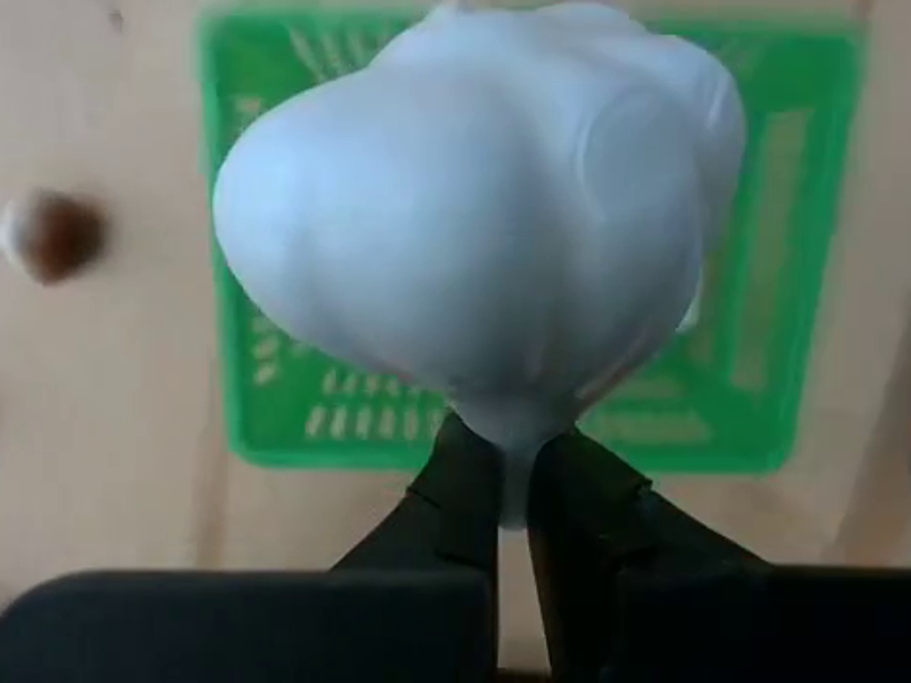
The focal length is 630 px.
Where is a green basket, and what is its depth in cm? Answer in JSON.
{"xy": [699, 415], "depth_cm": 18.7}
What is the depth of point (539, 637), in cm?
24.9
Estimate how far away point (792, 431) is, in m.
0.166
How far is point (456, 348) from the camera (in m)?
0.079
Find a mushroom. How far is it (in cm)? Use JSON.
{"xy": [43, 232], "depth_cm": 18.4}
